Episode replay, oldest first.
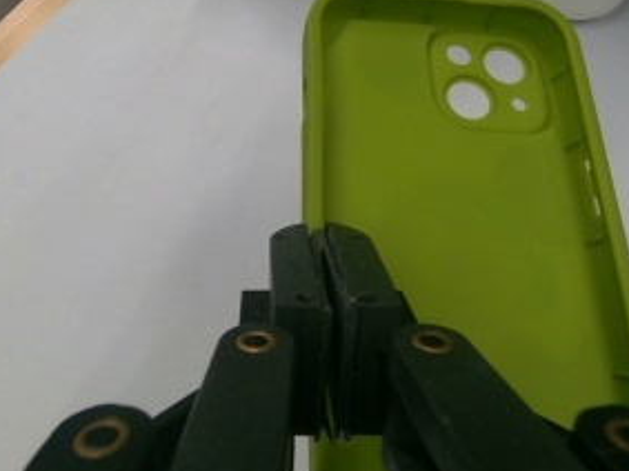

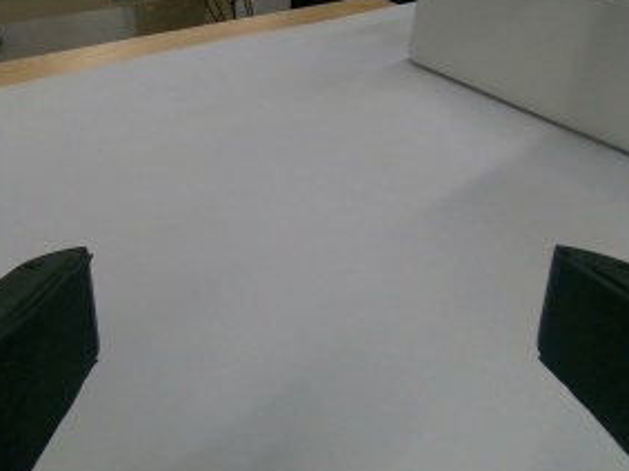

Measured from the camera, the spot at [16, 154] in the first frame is 305 millimeters away.
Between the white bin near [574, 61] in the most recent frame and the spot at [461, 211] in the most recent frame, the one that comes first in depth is the spot at [461, 211] in the most recent frame.
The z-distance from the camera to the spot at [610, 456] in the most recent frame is 184 millimeters.
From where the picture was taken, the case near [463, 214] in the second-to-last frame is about 110 millimeters away.
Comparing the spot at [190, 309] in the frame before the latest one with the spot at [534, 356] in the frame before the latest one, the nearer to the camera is the spot at [534, 356] in the frame before the latest one.
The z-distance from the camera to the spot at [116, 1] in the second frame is 1370 millimeters.
